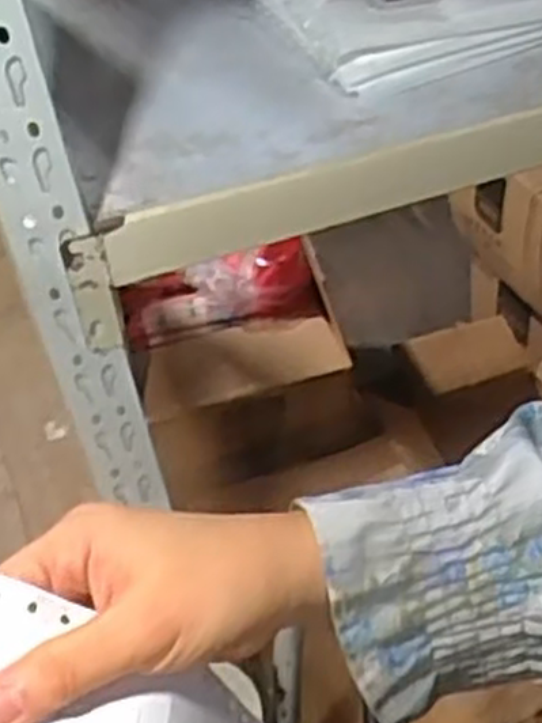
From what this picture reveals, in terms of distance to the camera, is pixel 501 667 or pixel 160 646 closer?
pixel 160 646

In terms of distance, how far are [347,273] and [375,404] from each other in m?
0.579

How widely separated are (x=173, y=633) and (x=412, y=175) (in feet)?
1.515

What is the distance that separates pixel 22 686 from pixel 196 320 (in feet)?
4.074

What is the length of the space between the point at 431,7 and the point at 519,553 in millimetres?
534

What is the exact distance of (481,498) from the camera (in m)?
0.397

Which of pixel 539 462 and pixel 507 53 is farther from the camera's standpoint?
pixel 507 53

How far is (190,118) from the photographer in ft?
2.555

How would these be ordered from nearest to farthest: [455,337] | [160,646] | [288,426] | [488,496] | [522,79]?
[160,646] → [488,496] → [522,79] → [288,426] → [455,337]

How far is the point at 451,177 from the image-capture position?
741mm

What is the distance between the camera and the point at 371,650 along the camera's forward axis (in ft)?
1.286

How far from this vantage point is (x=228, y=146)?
2.460 feet

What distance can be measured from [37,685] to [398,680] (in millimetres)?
138

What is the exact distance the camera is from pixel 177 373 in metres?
1.438

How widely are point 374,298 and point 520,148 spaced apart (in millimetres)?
1412

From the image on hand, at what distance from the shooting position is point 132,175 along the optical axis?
0.732 metres

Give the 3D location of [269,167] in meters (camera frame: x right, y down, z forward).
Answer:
(0.000, -0.138, 0.724)

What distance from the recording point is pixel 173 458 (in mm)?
1439

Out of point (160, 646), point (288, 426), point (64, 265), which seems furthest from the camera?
point (288, 426)

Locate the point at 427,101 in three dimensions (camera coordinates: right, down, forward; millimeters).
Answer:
(119, -198, 756)

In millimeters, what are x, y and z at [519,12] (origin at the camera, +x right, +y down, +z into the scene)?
(200, -281, 790)

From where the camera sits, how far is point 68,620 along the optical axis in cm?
36.3

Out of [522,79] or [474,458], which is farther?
[522,79]
